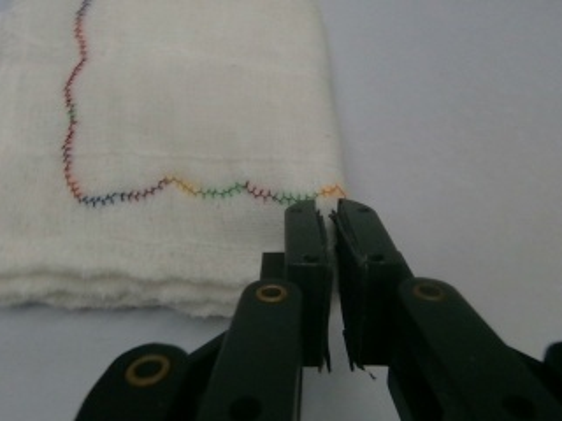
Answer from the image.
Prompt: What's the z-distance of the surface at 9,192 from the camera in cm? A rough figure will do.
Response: 10

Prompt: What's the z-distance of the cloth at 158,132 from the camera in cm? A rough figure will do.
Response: 12

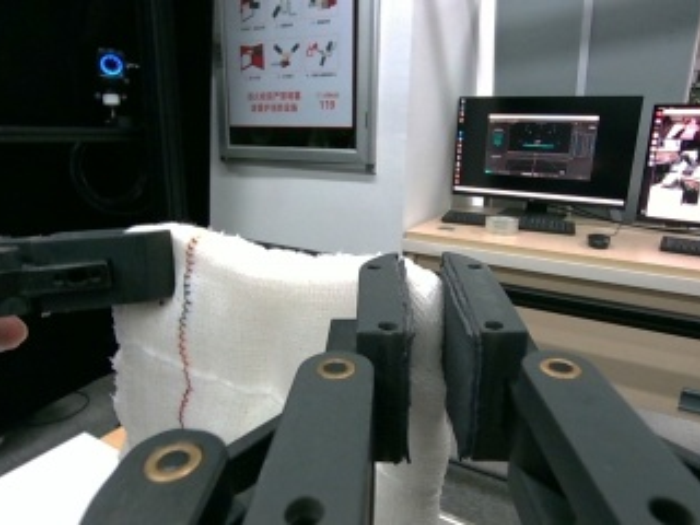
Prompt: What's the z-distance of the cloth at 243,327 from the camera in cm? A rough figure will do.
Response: 14

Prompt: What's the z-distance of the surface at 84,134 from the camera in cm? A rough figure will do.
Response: 139

